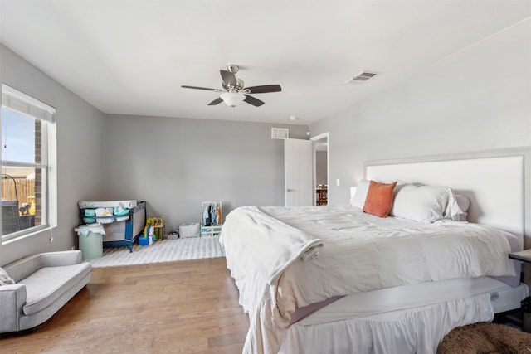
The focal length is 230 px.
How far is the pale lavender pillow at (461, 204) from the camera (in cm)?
216.4
